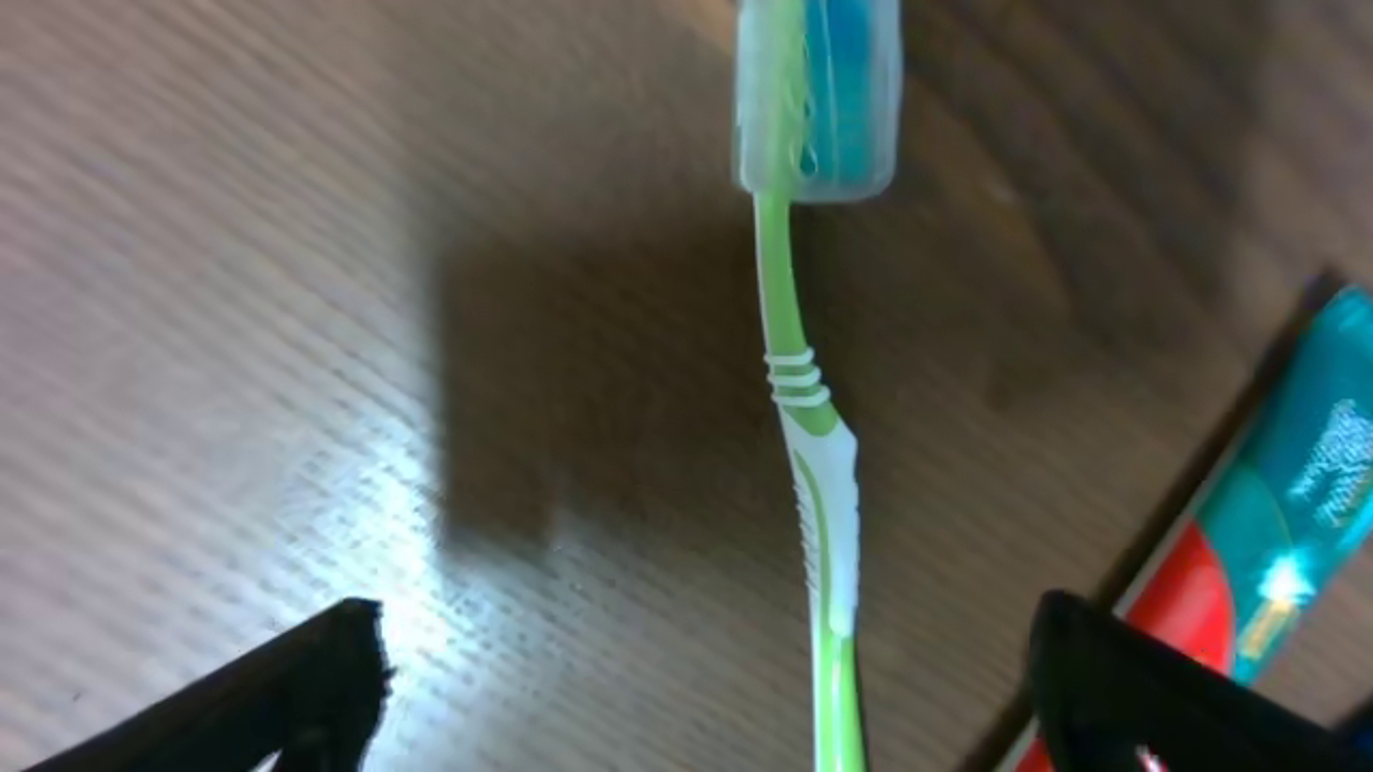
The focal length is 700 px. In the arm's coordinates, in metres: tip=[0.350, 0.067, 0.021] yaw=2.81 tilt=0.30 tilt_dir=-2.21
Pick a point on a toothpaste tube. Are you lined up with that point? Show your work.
Toothpaste tube: pixel (1266, 558)
Where the gripper would land: (670, 539)
Gap right in the image ≈ 0.102 m
Gap up in the image ≈ 0.000 m
Image right, in the arm's axes = (cos(yaw), sin(yaw)) = (cos(2.81), sin(2.81)) = (-0.946, 0.326)
Image up, in the arm's axes = (-sin(yaw), cos(yaw)) = (-0.326, -0.946)
Move = gap right · image right + gap up · image up = 0.102 · (-0.946, 0.326) + 0.000 · (-0.326, -0.946) = (-0.096, 0.033) m
New position = tip + move = (0.350, 0.067) + (-0.096, 0.033) = (0.254, 0.100) m
Length of the move = √((-0.096)² + 0.033²) = 0.102 m
Lined up (within 0.02 m)? 0.102 ≥ 0.02, so no
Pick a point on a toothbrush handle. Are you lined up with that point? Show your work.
Toothbrush handle: pixel (816, 494)
Where the gripper would land: (670, 539)
Gap right in the image ≈ 0.025 m
Gap up in the image ≈ 0.012 m
Image right, in the arm's axes = (cos(yaw), sin(yaw)) = (cos(2.81), sin(2.81)) = (-0.946, 0.326)
Image up, in the arm's axes = (-sin(yaw), cos(yaw)) = (-0.326, -0.946)
Move = gap right · image right + gap up · image up = 0.025 · (-0.946, 0.326) + 0.012 · (-0.326, -0.946) = (-0.028, -0.003) m
New position = tip + move = (0.350, 0.067) + (-0.028, -0.003) = (0.322, 0.064) m
Length of the move = √((-0.028)² + (-0.003)²) = 0.028 m
Lined up (within 0.02 m)? 0.028 ≥ 0.02, so no
